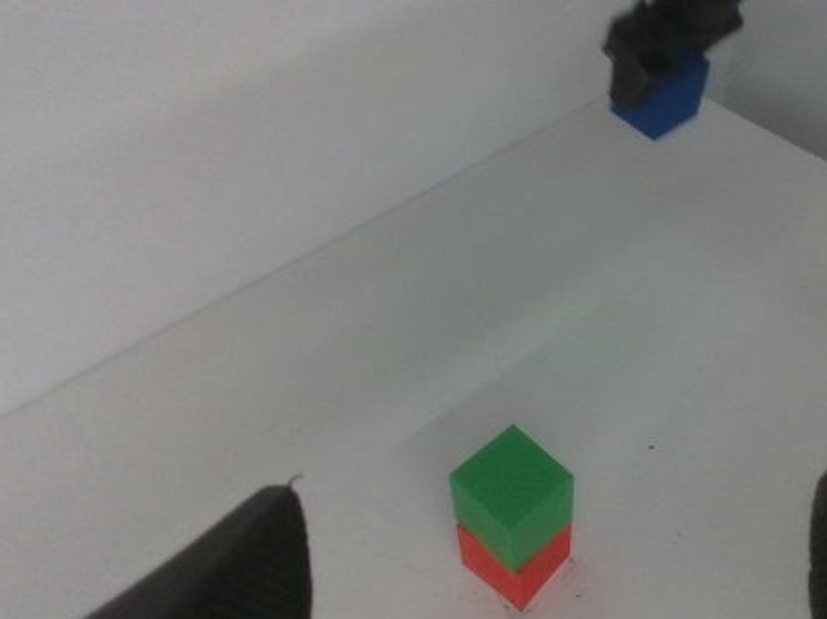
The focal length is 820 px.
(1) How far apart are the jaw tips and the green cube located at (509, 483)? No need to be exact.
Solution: About 0.35 metres
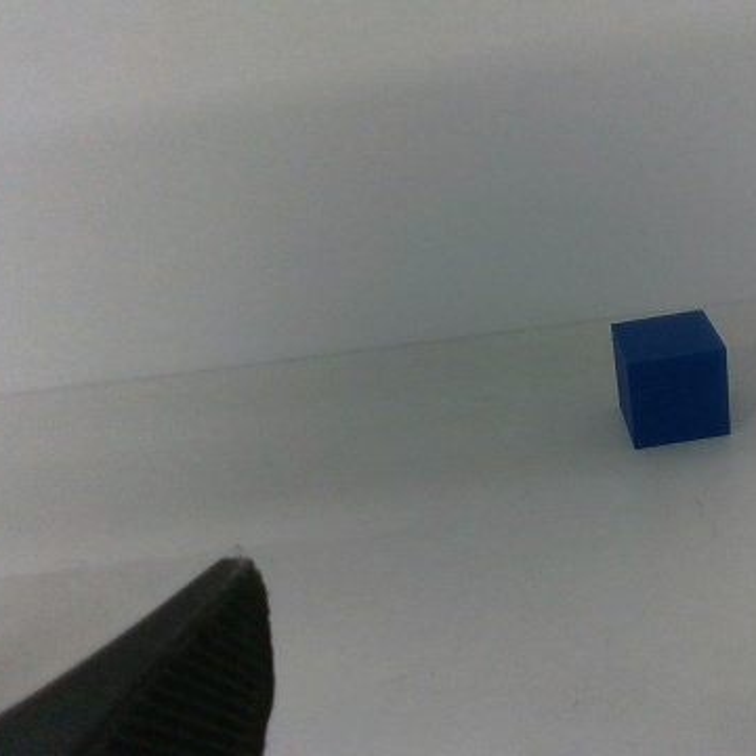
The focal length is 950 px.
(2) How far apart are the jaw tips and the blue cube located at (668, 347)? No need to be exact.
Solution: About 0.36 metres
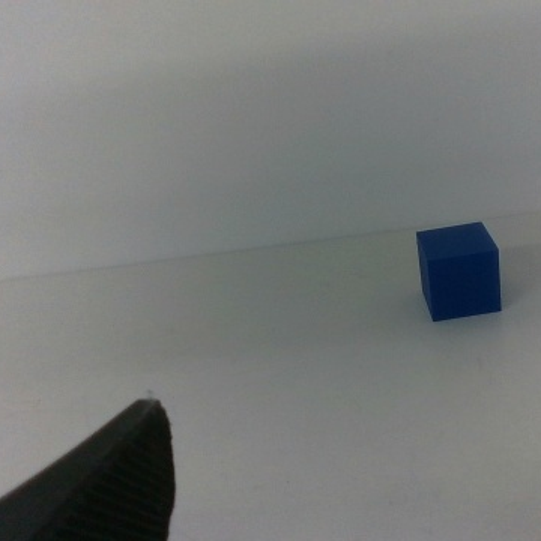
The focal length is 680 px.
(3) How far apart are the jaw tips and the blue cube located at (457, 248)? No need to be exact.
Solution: About 0.36 metres
